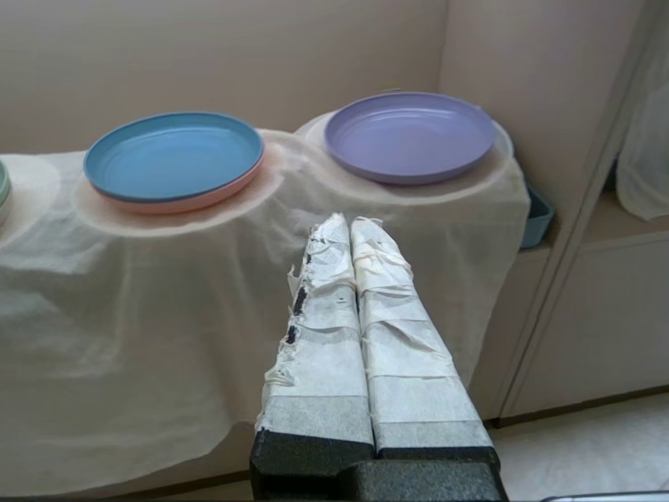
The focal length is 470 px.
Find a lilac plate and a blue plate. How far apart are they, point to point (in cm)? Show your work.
Lilac plate: at (405, 137), depth ≈ 56.6 cm
Blue plate: at (175, 155), depth ≈ 54.4 cm
Gap across the image ≈ 27.6 cm
Depth gap = 56.6 - 54.4 = 2.2 cm
Straight-line distance = √(gap across the image² + depth gap²) = √(27.6² + 2.2²) = 27.7 cm
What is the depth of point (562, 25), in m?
0.44
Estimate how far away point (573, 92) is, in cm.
44.4
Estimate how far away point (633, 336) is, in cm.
65.6
